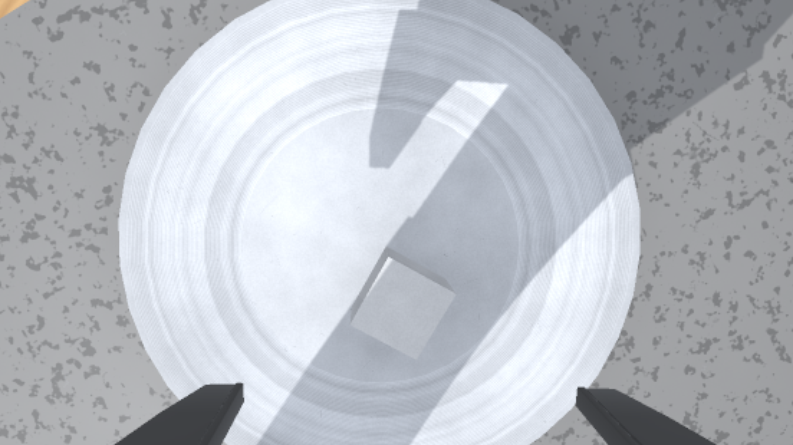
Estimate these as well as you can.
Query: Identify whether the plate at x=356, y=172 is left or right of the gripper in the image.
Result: Left
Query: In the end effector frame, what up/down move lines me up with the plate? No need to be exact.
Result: Up 5 cm
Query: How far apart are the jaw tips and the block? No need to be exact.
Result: 8 cm
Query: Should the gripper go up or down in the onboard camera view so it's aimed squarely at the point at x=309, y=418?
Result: Down
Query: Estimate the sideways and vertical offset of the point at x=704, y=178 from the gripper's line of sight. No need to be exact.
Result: Right 14 cm and up 5 cm
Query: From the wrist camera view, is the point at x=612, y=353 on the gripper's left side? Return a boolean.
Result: False
